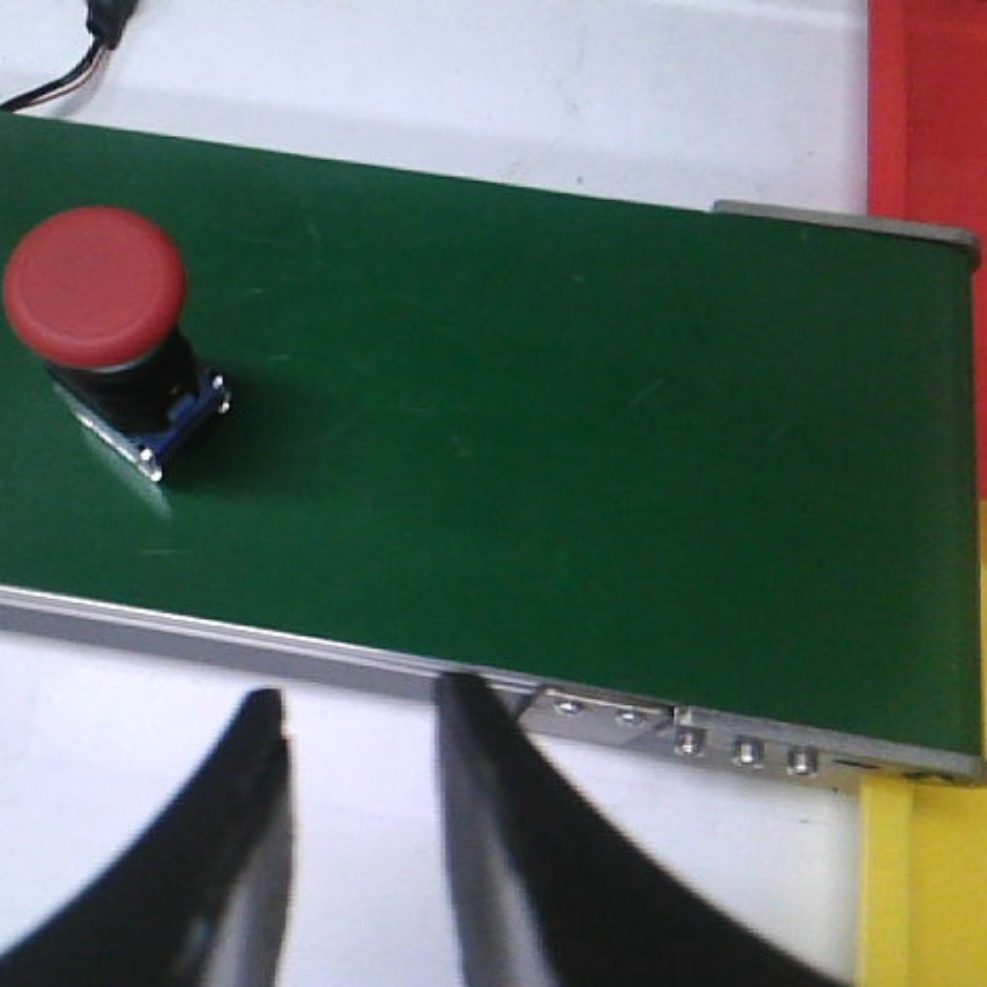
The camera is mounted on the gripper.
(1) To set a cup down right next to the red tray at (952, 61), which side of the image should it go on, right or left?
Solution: right
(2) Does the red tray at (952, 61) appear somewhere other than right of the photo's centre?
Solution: no
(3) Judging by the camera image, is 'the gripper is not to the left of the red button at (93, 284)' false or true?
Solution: true
